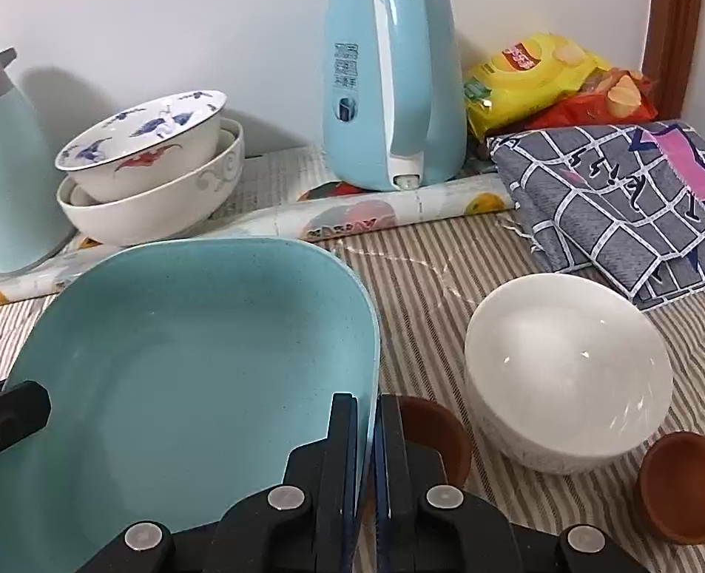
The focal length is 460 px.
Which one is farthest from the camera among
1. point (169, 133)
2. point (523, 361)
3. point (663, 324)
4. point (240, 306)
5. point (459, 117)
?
point (169, 133)

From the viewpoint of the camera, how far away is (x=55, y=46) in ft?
1.266

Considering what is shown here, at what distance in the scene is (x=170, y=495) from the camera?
13.4 centimetres

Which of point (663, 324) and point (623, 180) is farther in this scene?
point (623, 180)

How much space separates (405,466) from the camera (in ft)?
0.282

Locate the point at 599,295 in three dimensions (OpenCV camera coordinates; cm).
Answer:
(15.2, 0.5, 25.2)

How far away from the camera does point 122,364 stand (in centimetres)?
16.5

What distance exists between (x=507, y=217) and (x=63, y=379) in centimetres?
37.4

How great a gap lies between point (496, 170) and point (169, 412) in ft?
1.196

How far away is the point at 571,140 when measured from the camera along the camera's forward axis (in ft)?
1.187

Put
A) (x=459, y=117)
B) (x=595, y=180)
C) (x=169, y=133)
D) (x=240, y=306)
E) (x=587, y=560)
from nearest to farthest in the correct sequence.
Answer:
(x=587, y=560), (x=240, y=306), (x=595, y=180), (x=459, y=117), (x=169, y=133)

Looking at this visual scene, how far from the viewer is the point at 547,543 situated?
0.066m

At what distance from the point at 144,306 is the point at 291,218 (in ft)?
0.727

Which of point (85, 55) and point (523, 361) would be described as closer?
point (523, 361)

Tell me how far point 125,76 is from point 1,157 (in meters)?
0.172

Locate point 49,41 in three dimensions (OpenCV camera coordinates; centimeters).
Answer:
(-34.9, -28.1, 37.9)

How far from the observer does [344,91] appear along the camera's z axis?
0.382 metres

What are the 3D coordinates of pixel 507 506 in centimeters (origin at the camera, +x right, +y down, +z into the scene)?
(8.6, 12.2, 22.1)

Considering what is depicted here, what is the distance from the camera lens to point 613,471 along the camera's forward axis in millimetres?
225

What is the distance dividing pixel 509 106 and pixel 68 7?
1.642 ft

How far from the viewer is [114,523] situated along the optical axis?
13.1 cm

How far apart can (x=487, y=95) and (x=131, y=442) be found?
1.469 feet

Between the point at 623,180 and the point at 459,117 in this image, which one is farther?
the point at 459,117
